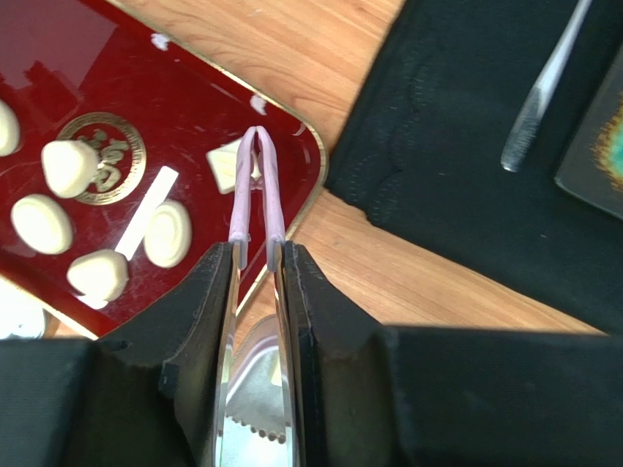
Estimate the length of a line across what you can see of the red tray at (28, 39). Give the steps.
Physical size ~ 16.5 cm
Opposite edges: (11, 280), (164, 37)
Size in pixels = sqrt((164 - 11)**2 + (280 - 37)**2) = 287 px
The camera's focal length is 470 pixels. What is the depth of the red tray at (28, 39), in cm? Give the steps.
Distance from the camera = focal length * physical size / size in pixels = 470 * 16.5 / 287 = 27.0 cm
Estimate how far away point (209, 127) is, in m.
0.281
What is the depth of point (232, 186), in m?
0.271
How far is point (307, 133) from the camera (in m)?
0.265
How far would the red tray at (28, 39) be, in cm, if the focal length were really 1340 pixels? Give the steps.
Distance from the camera = focal length * physical size / size in pixels = 1340 * 16.5 / 287 = 77.0 cm
